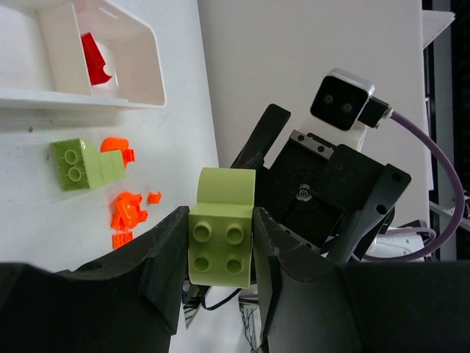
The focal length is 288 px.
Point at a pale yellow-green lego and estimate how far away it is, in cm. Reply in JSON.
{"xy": [222, 238], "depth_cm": 14.6}
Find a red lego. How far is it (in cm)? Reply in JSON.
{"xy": [94, 59], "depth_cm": 29.4}
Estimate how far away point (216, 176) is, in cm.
16.4
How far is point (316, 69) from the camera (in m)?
0.747
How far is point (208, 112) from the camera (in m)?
0.747
